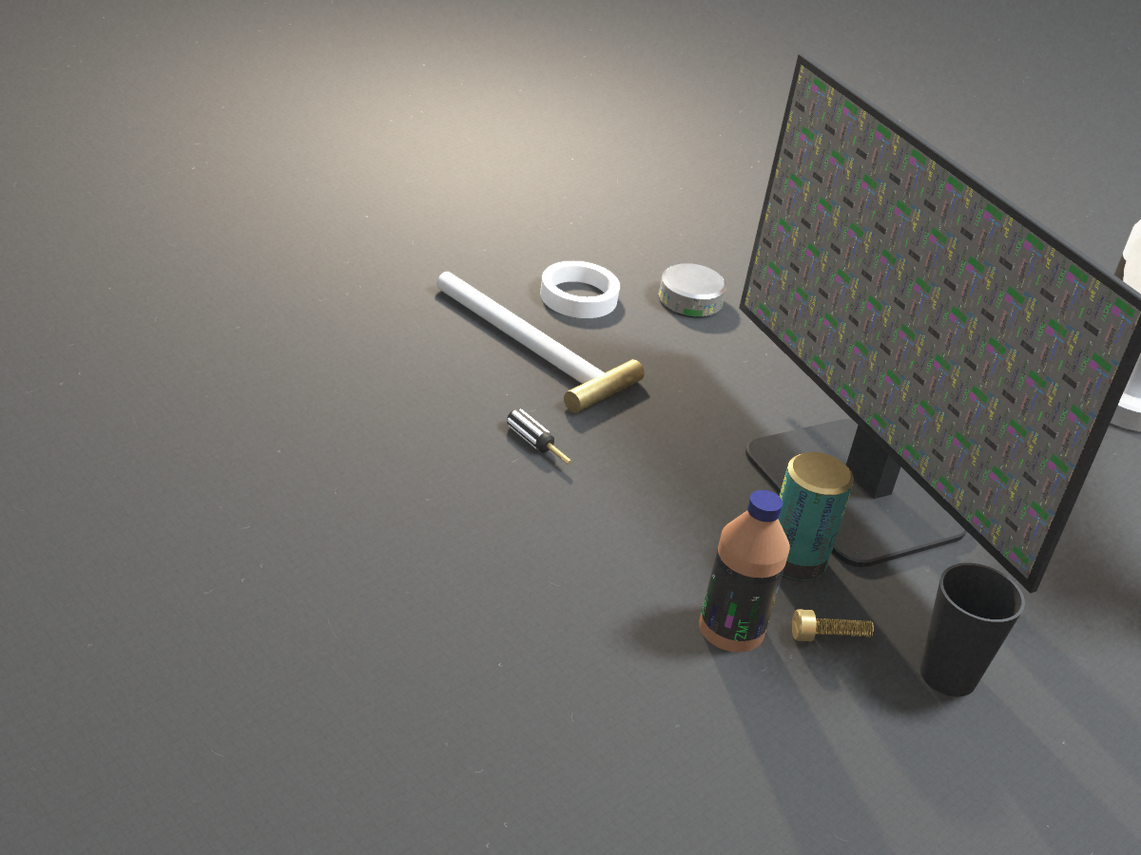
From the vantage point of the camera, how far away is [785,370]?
179.7cm

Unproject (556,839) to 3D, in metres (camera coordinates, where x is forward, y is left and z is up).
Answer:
(1.190, 0.011, -0.337)

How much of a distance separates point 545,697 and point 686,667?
0.472 feet

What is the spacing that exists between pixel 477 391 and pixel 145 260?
1.548ft

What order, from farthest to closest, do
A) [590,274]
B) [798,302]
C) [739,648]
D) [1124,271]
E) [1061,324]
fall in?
[590,274]
[1124,271]
[798,302]
[739,648]
[1061,324]

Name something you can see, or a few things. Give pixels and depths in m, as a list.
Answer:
- bottle (745, 576): 1.334 m
- hammer (547, 348): 1.731 m

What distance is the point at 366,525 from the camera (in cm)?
146.8

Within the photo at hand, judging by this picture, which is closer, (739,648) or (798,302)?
(739,648)

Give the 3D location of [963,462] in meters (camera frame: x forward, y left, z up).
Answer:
(1.439, -0.389, -0.034)

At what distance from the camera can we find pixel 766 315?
66.72 inches

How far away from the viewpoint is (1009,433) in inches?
54.15

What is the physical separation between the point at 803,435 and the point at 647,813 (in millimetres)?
587

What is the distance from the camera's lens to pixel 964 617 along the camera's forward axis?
1.31 meters

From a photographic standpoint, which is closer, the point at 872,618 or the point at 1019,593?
the point at 1019,593

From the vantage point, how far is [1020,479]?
137.3cm

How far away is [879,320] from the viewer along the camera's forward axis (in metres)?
1.51

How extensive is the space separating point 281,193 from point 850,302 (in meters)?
0.84

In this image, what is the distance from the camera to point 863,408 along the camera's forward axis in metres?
1.56
